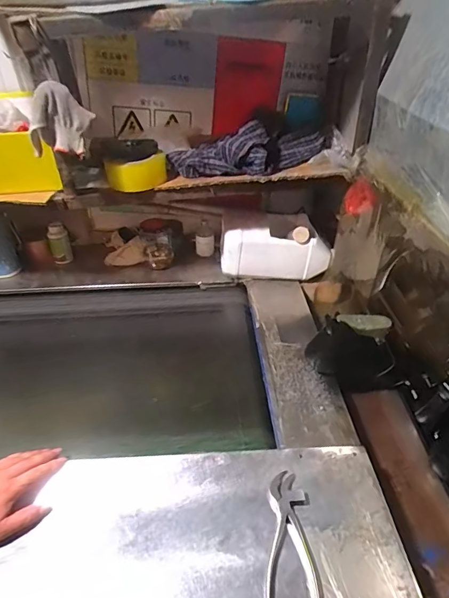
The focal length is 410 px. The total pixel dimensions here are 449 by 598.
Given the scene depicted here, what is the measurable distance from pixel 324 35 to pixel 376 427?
81.8 cm

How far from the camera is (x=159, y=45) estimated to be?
0.856 m

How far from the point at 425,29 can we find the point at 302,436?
2.225 feet

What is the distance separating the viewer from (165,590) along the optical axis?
19.26 inches

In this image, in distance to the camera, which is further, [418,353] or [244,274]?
[244,274]

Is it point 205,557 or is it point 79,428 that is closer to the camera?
point 205,557

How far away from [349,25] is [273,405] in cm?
75.1

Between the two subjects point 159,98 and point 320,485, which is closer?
point 320,485

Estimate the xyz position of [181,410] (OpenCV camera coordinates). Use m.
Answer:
(-0.077, 0.197, 0.722)

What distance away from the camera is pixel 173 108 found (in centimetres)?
94.2

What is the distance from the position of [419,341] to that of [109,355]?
646mm

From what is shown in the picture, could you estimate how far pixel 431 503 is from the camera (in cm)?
65.9

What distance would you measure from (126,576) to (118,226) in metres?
0.845

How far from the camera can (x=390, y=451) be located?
2.340ft

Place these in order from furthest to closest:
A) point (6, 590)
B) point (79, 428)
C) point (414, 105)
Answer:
point (79, 428)
point (414, 105)
point (6, 590)

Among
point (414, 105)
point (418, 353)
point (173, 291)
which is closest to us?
point (414, 105)

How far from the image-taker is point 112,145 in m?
0.818

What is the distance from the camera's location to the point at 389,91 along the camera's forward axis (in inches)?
27.88

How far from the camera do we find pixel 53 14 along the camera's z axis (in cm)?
63.4

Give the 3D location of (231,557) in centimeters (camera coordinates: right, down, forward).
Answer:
(0.8, 32.9, 51.8)

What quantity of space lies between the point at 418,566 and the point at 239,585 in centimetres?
26.8

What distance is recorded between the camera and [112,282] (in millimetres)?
1006

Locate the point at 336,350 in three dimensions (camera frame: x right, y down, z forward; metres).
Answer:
(0.207, 0.096, 0.752)
